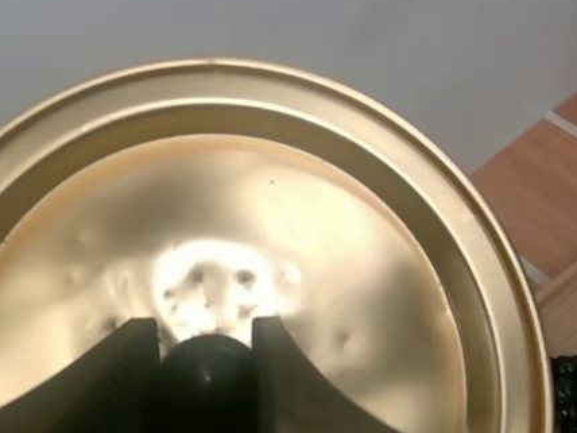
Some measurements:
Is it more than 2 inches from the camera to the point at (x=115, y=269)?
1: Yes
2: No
1
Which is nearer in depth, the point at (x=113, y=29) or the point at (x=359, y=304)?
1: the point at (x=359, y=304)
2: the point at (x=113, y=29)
1
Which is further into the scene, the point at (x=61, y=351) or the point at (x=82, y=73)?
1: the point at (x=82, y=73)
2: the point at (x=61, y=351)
1
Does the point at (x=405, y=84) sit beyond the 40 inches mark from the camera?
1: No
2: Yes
1
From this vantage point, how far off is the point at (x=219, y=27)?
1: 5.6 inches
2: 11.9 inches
2
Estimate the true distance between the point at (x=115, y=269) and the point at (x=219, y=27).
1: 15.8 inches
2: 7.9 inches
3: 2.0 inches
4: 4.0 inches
2
